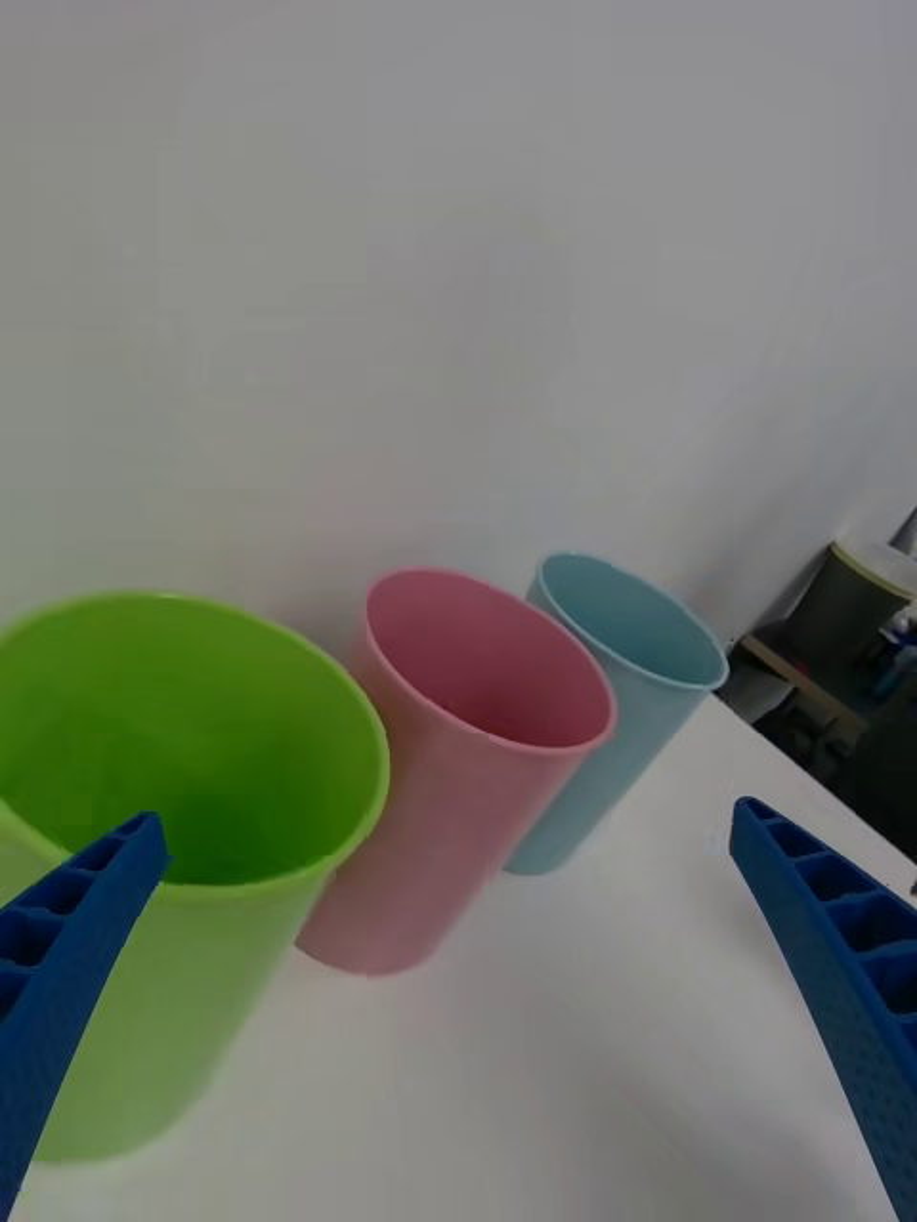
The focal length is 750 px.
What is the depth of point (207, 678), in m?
0.385
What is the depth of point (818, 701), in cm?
160.3
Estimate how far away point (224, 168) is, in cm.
35.0
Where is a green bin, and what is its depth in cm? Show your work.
Position in the image: (172, 766)
Edge pixels: (194, 600), (194, 1102)
Apparent size = 1102 - 600 = 502 px
Actual size: about 25.7 cm
Depth = focal length * actual size / apparent size = 750 * 25.7 / 502 = 38.4 cm
